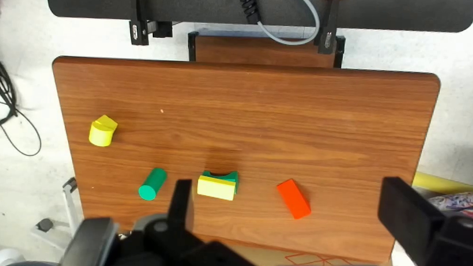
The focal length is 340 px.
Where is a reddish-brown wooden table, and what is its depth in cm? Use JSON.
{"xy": [305, 119], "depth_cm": 52.5}
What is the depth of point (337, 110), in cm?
51.0
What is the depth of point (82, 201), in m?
0.69
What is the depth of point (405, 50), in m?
1.08
